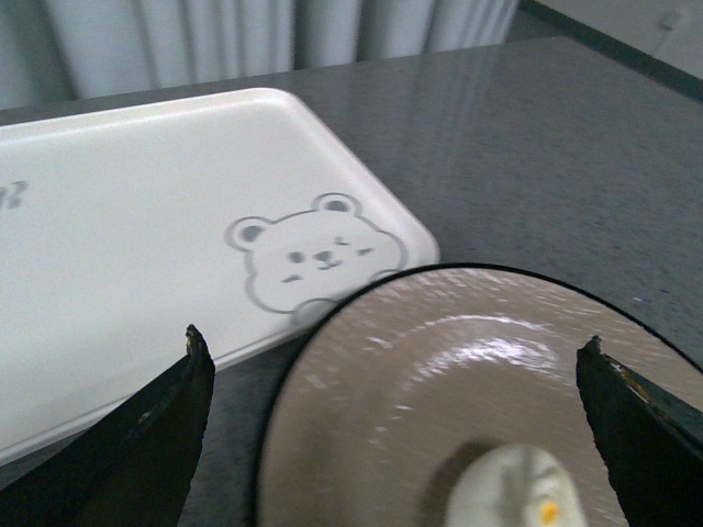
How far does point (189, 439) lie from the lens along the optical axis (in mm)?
87

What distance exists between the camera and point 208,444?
0.203 meters

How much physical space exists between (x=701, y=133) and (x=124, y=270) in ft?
1.991

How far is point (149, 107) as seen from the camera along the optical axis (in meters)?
0.389

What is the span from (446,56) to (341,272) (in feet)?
1.397

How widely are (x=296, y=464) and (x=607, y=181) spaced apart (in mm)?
381

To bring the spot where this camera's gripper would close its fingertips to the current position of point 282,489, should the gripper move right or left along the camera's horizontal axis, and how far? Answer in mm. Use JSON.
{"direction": "left", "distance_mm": 33}

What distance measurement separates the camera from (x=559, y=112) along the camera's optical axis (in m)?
0.492

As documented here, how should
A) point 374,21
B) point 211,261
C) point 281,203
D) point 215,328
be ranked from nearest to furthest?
point 215,328
point 211,261
point 281,203
point 374,21

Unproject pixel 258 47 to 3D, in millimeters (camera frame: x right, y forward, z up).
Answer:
(-96, 451, 230)

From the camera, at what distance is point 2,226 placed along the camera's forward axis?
27.8 centimetres

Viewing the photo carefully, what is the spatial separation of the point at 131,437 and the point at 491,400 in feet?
0.594

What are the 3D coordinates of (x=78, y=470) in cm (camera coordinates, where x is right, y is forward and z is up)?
(-3.9, 6.3, -2.9)

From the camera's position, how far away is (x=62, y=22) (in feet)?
1.197

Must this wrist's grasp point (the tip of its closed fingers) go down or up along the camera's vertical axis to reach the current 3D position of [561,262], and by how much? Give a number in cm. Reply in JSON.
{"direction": "up", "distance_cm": 2.6}

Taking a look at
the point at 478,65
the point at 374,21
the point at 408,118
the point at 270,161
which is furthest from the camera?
the point at 478,65

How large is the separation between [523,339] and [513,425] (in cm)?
4.4

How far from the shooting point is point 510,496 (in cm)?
16.0

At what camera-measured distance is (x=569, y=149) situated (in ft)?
1.417

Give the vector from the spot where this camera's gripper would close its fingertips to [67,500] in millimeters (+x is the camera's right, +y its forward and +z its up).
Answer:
(-47, -44, -9)

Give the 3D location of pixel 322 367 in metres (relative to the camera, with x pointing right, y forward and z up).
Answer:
(-0.012, 0.186, -0.041)

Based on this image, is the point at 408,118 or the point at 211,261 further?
the point at 408,118

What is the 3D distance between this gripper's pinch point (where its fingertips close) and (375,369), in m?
0.102

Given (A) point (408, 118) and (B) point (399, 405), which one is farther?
(A) point (408, 118)

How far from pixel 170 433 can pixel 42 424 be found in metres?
0.166

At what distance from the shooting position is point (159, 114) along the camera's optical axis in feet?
1.296

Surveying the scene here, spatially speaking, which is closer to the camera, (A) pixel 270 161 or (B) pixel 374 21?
(A) pixel 270 161
